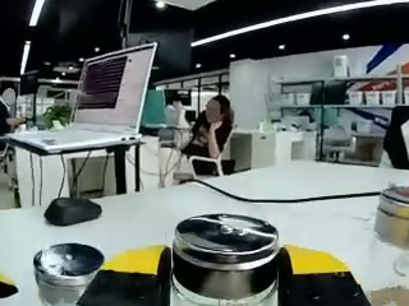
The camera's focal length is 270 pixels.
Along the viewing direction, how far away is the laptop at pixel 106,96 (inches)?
28.1 inches.
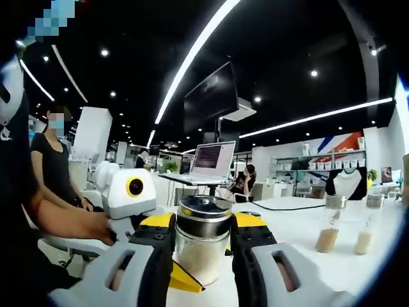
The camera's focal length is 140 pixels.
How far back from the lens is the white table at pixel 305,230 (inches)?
The depth is 10.4 inches.
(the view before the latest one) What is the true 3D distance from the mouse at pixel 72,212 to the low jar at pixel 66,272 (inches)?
About 11.7 inches apart.
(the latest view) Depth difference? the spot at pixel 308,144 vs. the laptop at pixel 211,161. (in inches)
Something like 126.2 inches.
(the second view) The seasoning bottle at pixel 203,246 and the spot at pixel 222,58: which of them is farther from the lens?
The spot at pixel 222,58 is more distant.
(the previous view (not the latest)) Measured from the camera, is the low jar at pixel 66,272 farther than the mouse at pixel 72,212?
no
